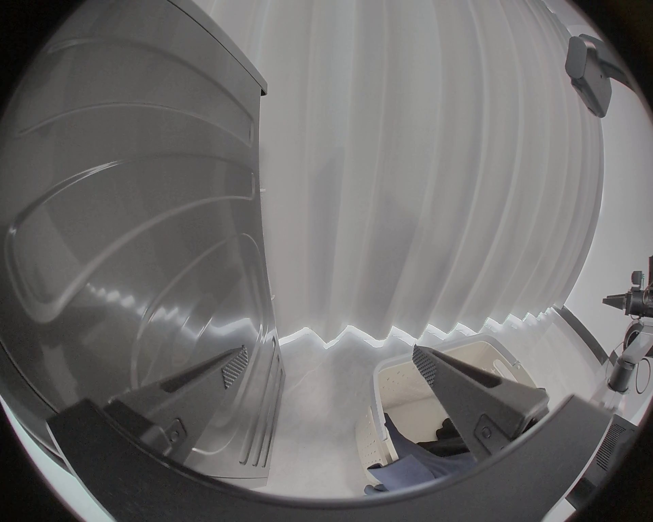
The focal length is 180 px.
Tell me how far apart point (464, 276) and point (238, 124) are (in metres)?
0.870

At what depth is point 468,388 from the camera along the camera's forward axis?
49 millimetres

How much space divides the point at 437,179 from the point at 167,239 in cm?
66.4

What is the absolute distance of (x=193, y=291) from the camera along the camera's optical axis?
14.1cm

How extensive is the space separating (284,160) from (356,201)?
230 millimetres

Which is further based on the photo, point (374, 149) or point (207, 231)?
point (374, 149)

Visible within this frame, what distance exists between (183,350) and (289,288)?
20.19 inches

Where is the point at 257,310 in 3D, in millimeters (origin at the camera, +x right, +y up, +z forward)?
(-130, -93, 315)

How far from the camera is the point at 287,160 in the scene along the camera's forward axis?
44.1cm

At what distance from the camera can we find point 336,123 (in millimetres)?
370

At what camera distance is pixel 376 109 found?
0.391 metres

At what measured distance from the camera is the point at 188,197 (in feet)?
0.412

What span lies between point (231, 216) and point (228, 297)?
10.5 centimetres

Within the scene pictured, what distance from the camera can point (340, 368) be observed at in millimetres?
630

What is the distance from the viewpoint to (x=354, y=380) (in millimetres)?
584

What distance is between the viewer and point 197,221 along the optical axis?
14.2 cm

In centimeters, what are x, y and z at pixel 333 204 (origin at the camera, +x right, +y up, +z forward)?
(2.0, 15.0, 46.1)

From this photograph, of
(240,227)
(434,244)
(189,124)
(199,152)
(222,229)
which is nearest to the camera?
(189,124)

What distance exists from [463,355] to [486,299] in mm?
521

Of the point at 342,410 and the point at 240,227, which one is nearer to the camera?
the point at 240,227

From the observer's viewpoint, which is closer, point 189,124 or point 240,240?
point 189,124

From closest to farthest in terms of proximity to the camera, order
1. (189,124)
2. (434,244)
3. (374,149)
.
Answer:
(189,124), (374,149), (434,244)

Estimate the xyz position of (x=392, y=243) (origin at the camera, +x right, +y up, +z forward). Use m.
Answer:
(0.213, 0.057, 0.552)
